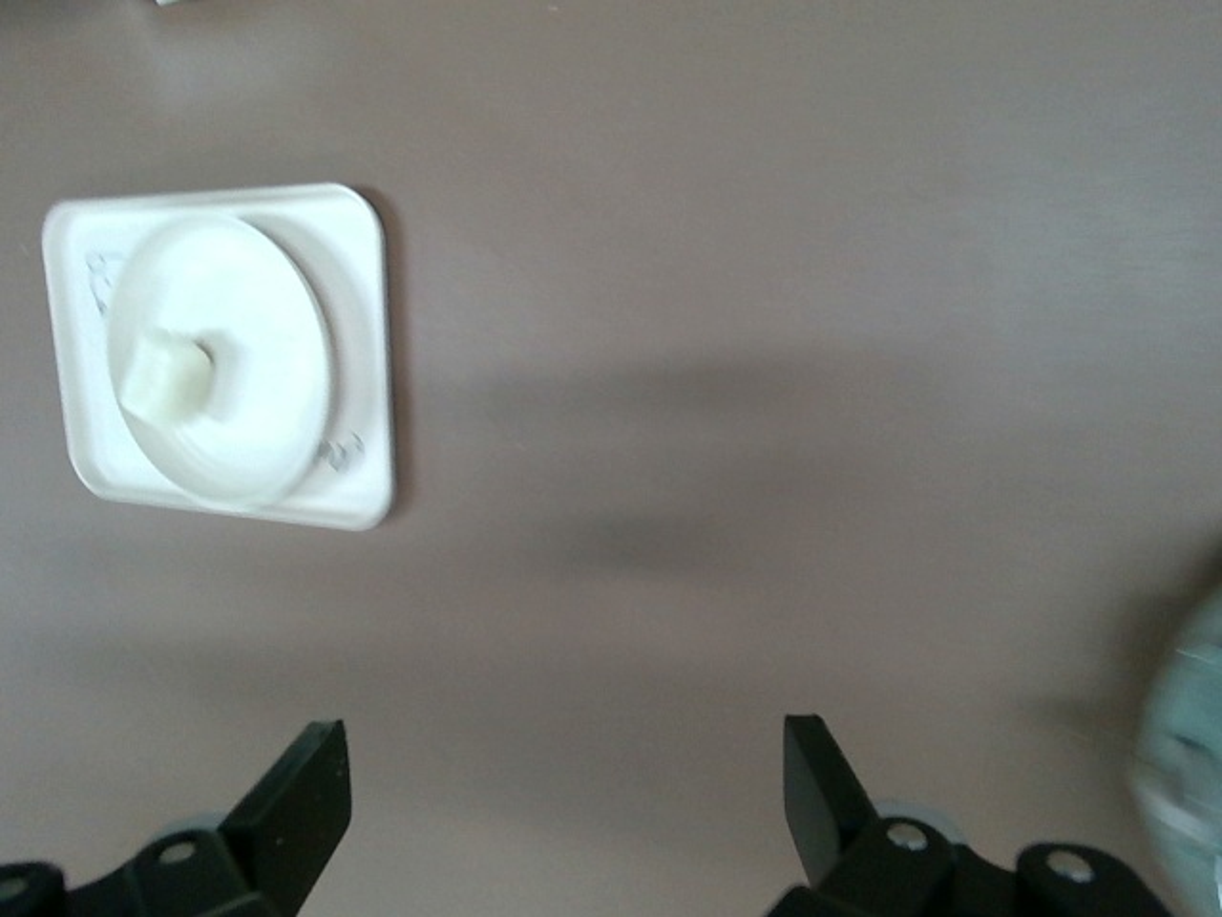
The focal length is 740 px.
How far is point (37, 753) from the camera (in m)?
0.695
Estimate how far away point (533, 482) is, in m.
0.455
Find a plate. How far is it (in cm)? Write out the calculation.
Pixel: (210, 285)
Edges: (219, 216), (219, 505)
Span in pixels = 505 - 216 = 289 px
Actual span ≈ 20.5 cm
Depth = focal length · actual span / span in pixels = 740 · 20.5 / 289 = 52.5 cm
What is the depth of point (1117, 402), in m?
0.339
